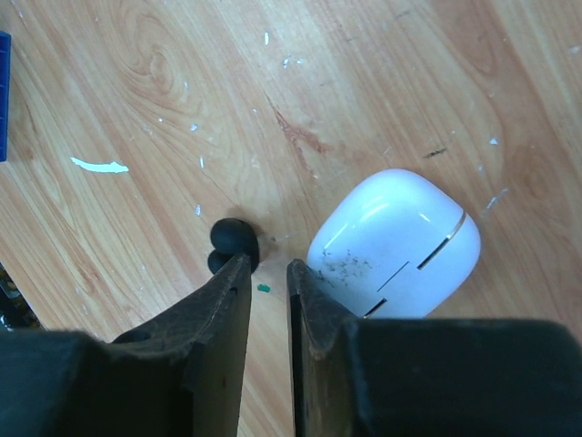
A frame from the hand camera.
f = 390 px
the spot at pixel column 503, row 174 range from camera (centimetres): 12.4
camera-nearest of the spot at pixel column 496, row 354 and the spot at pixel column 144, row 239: spot at pixel column 496, row 354
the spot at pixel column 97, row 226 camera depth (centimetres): 19.2
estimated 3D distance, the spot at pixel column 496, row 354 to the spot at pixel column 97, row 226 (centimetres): 19.5
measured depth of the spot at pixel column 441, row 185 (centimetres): 13.1
